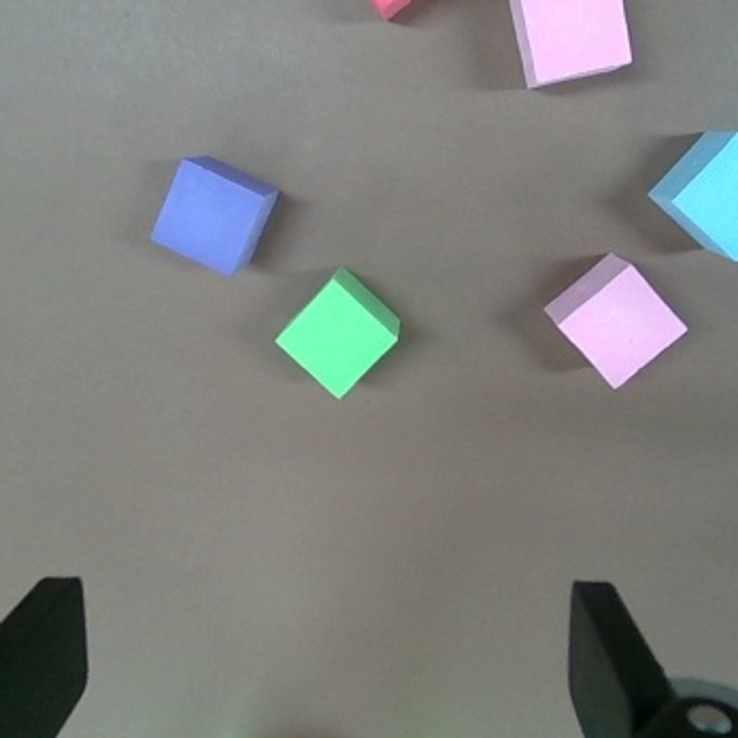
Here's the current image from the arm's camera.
### To drag a cursor across this photo from the pink cube at pixel (568, 15) to the blue block at pixel (217, 207), which way would you move the mouse, left or right?
Left.

### On which side should I place a label so it sits over the blue block at pixel (217, 207), left or right?
Left.

### To touch the pink cube at pixel (568, 15) and then the green cube at pixel (337, 339), should the gripper travel to the left or right?
Left.

